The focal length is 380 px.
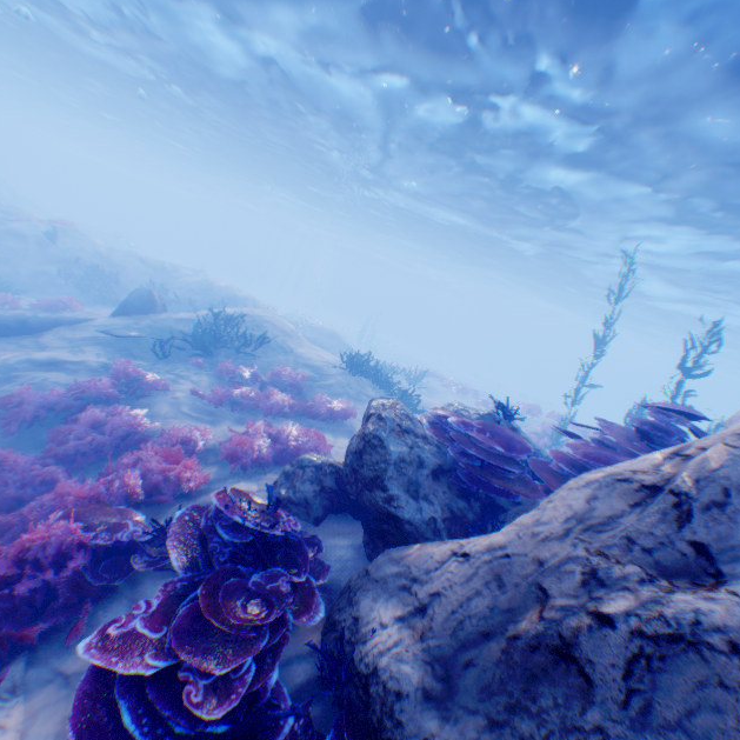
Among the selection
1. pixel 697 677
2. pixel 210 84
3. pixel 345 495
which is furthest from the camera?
pixel 210 84

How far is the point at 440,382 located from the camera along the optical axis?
27592mm

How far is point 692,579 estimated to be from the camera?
98.1 inches

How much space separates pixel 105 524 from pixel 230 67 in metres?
19.9

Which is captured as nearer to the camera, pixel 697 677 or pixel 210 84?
pixel 697 677

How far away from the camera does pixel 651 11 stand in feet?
25.6

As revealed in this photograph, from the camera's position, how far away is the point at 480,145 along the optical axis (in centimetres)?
1568

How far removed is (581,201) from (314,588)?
65.1ft

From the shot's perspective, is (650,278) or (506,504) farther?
(650,278)

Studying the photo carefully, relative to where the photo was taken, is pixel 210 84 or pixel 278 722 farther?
pixel 210 84

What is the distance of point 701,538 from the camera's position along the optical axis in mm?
2584

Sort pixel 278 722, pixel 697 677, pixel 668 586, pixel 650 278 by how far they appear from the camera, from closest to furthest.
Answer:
pixel 697 677
pixel 668 586
pixel 278 722
pixel 650 278

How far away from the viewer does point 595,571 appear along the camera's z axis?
2738 mm

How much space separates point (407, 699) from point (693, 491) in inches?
102

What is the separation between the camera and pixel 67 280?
1970 cm

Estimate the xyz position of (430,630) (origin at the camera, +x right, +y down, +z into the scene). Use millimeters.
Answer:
(496, 2142, 3085)

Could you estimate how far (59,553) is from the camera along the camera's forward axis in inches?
156

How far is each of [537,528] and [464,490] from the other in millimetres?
1882

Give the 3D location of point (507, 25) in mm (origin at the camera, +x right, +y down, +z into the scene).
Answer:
(3426, -8556, 9390)

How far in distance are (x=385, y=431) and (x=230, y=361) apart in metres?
8.07

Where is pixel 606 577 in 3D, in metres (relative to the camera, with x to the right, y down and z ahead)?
(1.70, 1.49, 2.69)

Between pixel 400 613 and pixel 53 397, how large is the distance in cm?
908

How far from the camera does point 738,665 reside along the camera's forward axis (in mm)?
1991
